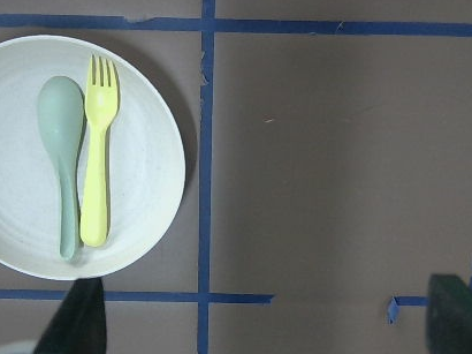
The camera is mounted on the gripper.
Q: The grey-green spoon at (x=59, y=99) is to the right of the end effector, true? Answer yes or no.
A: No.
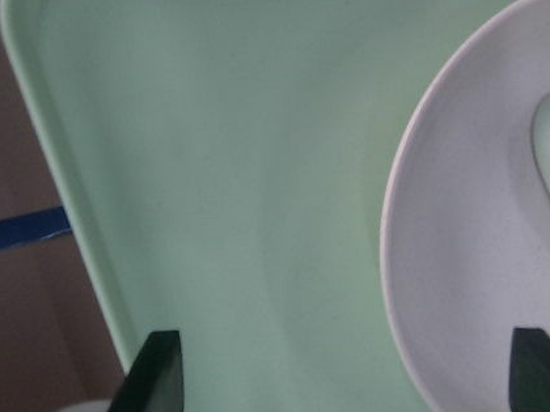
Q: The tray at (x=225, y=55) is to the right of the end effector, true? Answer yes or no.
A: No.
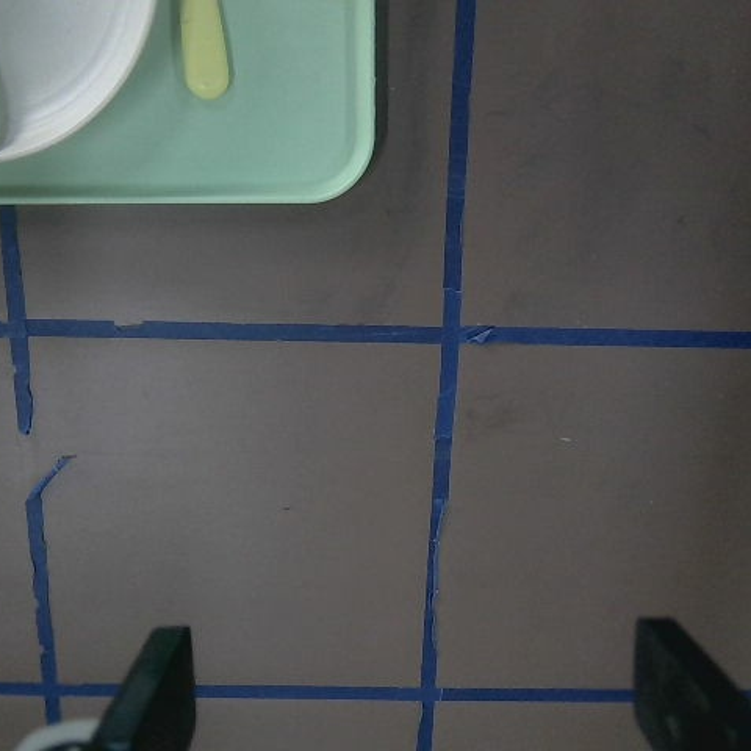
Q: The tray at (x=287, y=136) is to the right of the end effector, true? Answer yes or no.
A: No.
